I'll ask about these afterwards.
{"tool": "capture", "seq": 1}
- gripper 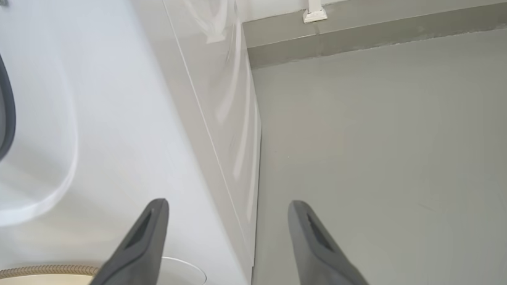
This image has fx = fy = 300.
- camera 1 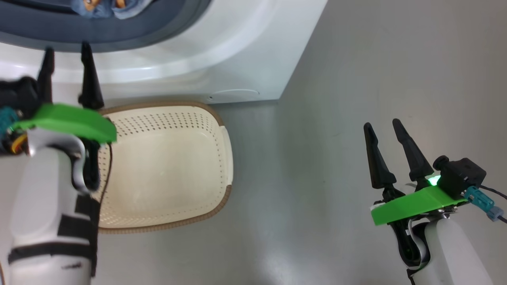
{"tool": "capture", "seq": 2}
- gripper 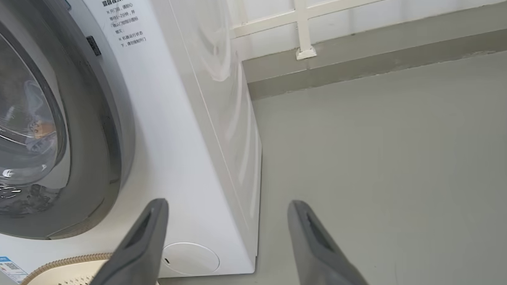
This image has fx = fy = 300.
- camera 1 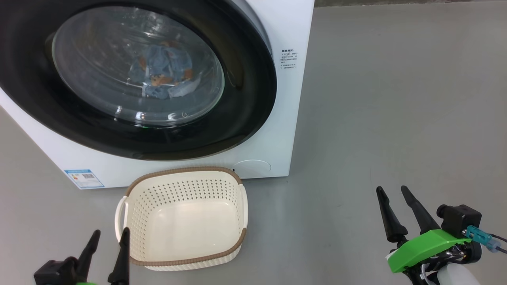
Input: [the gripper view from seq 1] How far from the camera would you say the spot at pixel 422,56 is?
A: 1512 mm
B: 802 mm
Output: B: 802 mm
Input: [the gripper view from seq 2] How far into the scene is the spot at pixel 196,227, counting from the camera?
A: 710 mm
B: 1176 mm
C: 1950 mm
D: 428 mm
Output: D: 428 mm
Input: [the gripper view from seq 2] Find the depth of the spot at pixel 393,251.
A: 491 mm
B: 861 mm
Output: A: 491 mm
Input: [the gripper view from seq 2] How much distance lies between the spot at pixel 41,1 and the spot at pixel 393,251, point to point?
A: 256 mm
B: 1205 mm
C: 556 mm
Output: C: 556 mm
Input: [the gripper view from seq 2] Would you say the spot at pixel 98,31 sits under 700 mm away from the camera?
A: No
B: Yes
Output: B: Yes
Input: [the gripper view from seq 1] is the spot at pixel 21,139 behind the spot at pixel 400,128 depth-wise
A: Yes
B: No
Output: B: No
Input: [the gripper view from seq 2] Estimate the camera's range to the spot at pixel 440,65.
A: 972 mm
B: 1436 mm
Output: A: 972 mm
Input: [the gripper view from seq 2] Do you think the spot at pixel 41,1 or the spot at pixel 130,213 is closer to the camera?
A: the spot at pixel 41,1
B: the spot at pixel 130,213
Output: A: the spot at pixel 41,1
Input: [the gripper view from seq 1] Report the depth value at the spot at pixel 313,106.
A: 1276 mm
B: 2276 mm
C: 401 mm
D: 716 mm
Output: D: 716 mm
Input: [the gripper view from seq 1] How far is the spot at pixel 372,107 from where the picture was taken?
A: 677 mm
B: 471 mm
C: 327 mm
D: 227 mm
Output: A: 677 mm
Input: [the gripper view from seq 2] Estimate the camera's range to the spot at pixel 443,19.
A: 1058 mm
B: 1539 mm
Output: A: 1058 mm
